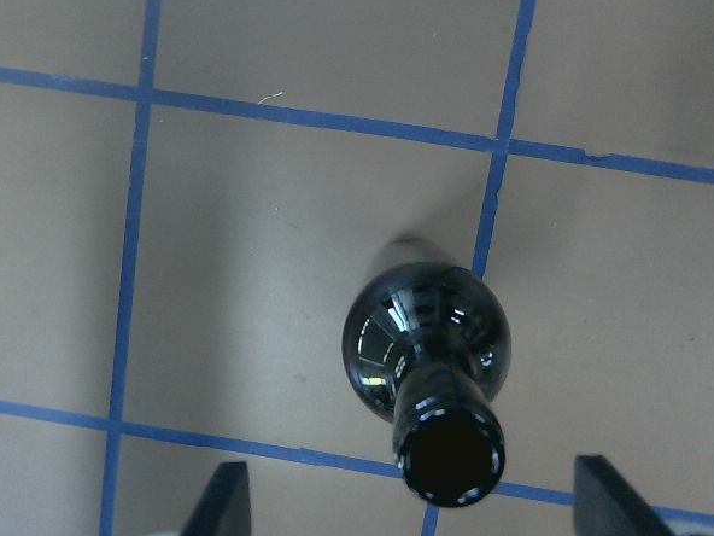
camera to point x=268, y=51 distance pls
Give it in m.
About 0.366 m.
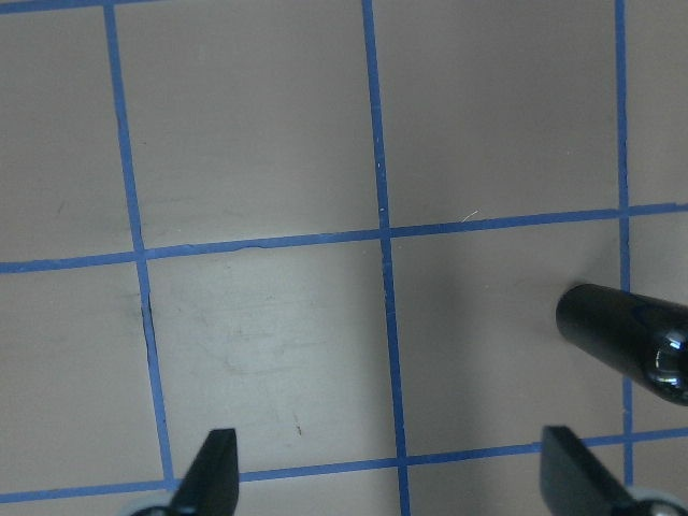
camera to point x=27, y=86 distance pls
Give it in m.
About 0.465 m.
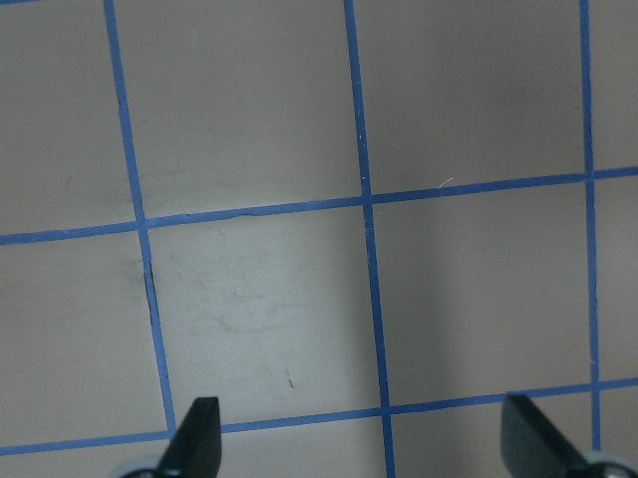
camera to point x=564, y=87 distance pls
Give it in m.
About 0.482 m.
